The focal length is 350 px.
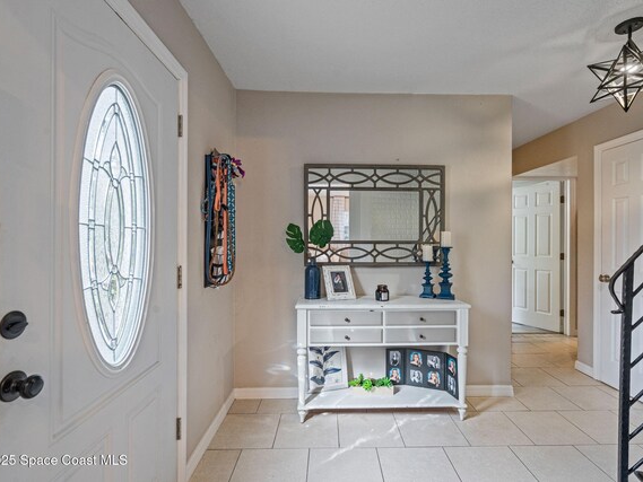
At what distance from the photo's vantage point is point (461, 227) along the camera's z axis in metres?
2.86

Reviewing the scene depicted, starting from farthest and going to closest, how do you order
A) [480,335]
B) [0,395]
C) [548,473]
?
1. [480,335]
2. [548,473]
3. [0,395]

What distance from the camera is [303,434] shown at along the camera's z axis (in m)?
2.30

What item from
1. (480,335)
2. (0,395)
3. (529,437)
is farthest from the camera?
(480,335)

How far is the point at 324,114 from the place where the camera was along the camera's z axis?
9.40ft

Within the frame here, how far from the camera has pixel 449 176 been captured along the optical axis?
9.36 feet

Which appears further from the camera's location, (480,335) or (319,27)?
(480,335)

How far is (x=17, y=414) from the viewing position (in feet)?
2.78

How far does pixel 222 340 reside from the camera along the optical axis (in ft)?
8.36

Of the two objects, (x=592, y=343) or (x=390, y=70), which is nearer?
(x=390, y=70)

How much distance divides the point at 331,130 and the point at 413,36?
97 cm

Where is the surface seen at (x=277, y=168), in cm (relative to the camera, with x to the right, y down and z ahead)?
(-36, -59, 286)

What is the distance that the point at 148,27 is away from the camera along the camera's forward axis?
146 centimetres

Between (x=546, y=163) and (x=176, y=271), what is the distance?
13.4ft

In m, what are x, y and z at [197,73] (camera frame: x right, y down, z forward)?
(-0.72, -0.97, 2.05)

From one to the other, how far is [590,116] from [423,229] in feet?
7.06

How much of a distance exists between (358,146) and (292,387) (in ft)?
6.76

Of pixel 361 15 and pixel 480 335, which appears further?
pixel 480 335

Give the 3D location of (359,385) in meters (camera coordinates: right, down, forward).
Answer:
(0.29, 1.10, 2.62)

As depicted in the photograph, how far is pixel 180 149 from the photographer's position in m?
1.82

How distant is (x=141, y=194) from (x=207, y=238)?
0.71 meters

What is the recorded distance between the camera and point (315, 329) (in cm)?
247

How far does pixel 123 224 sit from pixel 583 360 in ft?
13.4
